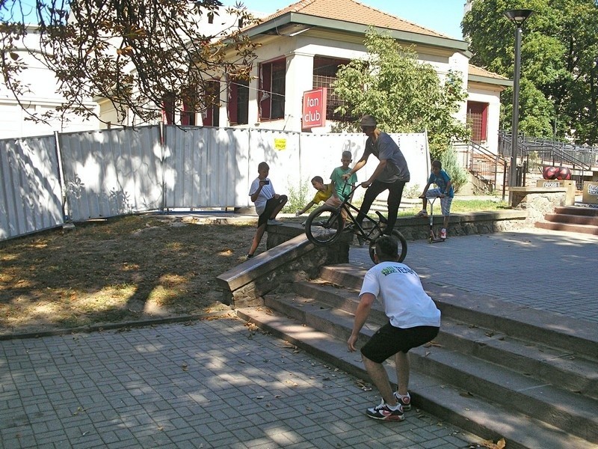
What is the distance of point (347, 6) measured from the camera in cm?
2433

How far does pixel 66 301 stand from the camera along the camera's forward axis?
8312 millimetres

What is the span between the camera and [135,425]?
488cm

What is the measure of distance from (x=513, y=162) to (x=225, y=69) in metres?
8.70

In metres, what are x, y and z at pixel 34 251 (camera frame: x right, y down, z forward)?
(-4.56, 0.47, 10.95)

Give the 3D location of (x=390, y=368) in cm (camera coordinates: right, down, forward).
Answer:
(86, 136, 599)

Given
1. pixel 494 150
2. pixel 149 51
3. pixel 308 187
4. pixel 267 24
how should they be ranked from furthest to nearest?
pixel 494 150
pixel 267 24
pixel 308 187
pixel 149 51

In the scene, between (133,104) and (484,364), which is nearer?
(484,364)

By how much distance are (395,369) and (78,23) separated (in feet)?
20.6

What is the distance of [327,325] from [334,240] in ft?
6.11

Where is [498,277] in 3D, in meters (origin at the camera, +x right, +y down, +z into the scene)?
(2.60, 0.69, 8.28)

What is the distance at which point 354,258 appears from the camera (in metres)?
9.77

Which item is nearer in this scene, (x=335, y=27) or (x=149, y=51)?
(x=149, y=51)

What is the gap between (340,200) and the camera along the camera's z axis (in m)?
9.17

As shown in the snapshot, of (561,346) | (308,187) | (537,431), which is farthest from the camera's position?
(308,187)

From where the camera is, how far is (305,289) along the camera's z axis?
8.42 meters

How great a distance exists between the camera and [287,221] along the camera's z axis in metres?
10.3

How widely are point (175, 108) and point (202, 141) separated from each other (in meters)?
6.24

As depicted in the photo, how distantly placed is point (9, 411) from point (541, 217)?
11742mm

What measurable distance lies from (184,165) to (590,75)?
35939 millimetres

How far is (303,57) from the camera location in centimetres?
2131

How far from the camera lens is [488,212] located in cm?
1302

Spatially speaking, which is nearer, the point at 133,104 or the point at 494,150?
the point at 133,104
